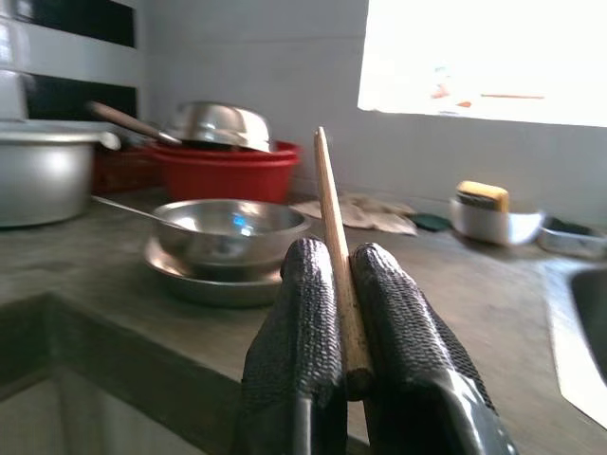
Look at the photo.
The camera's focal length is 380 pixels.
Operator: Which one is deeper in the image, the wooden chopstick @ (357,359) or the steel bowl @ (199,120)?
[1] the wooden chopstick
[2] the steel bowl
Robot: [2]
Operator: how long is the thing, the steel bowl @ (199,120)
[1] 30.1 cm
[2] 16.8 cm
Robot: [2]
